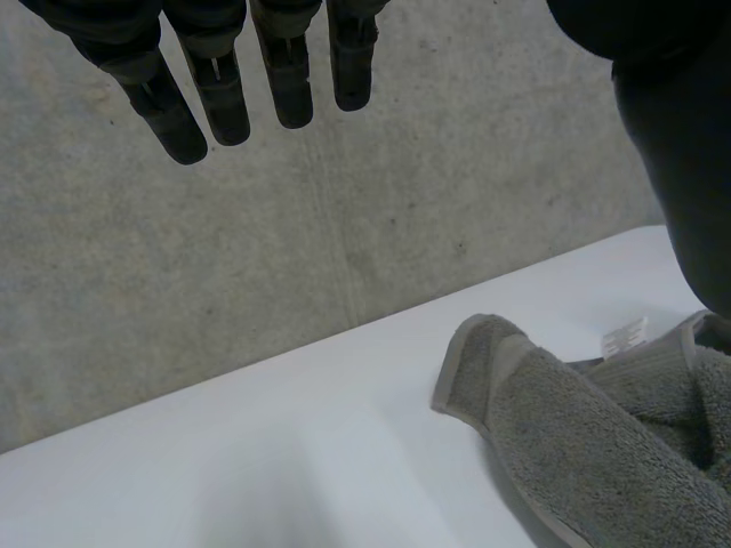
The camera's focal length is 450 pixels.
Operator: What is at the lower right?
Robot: It is a grey towel with a folded edge.
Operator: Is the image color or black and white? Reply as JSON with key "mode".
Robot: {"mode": "color"}
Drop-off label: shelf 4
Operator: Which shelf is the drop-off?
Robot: Shelf 4
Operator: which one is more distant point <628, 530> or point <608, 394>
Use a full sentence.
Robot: In this photo, of point <628, 530> and point <608, 394>, the more distant one is point <608, 394>.
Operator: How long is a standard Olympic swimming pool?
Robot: 50 metres
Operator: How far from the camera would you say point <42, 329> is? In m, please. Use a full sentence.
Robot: Relative to the camera, point <42, 329> sits at a depth of 0.580 m.
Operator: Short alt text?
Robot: Robot hand above a grey towel on a white table
